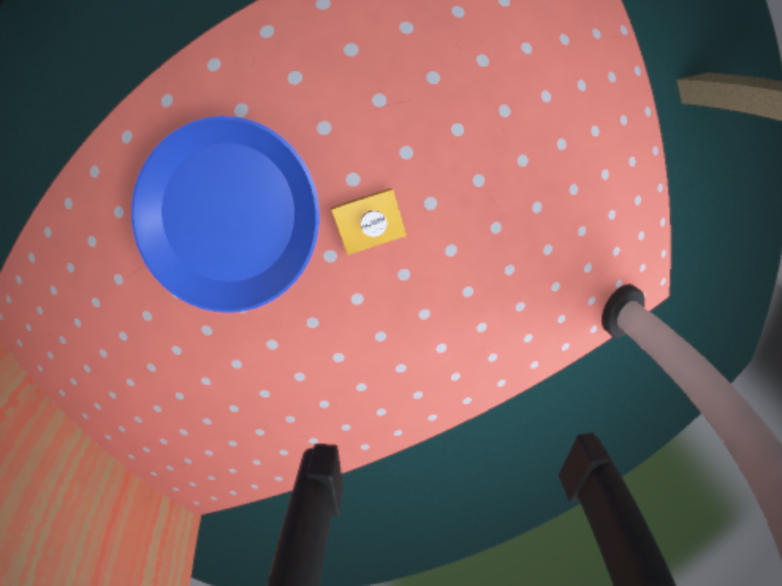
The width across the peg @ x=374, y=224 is 25 millimeters.
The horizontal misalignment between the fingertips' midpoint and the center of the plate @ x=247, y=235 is 155 millimeters.
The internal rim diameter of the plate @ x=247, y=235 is 190 millimeters.
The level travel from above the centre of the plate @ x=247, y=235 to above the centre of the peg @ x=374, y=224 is 151 millimeters.
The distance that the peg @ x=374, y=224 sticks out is 6 millimeters.
